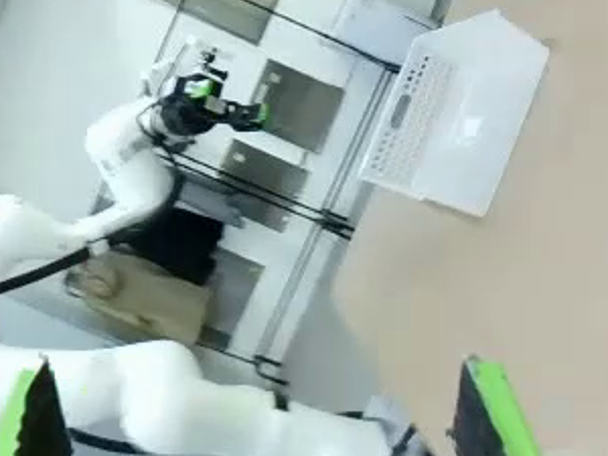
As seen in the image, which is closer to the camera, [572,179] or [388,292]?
[572,179]

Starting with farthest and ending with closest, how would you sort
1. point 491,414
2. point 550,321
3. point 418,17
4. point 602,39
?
1. point 418,17
2. point 602,39
3. point 550,321
4. point 491,414

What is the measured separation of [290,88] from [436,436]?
3761 millimetres

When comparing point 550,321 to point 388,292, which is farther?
point 388,292

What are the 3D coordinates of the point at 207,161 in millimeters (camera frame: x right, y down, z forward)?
(-549, -379, 4176)

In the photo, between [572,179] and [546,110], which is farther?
[546,110]

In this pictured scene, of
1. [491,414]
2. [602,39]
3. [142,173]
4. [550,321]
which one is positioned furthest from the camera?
[142,173]

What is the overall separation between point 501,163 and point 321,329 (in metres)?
3.37

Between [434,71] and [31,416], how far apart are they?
3.025 feet

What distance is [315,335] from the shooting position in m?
4.13

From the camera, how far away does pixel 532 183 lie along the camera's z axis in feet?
2.23

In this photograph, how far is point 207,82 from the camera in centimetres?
103.4

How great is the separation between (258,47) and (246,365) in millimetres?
1901

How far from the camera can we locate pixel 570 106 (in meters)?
0.66

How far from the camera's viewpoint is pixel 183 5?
4.17 metres

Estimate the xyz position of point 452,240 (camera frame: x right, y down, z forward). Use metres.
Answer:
(0.165, 0.015, 0.808)

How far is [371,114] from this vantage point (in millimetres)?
4359

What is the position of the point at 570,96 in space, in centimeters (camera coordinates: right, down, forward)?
(25.5, -12.1, 66.3)

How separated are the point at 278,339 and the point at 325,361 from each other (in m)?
0.72

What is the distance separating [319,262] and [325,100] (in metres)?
0.96

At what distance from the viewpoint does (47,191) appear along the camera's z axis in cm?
424.3

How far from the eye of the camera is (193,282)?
411.5cm

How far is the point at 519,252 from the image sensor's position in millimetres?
653
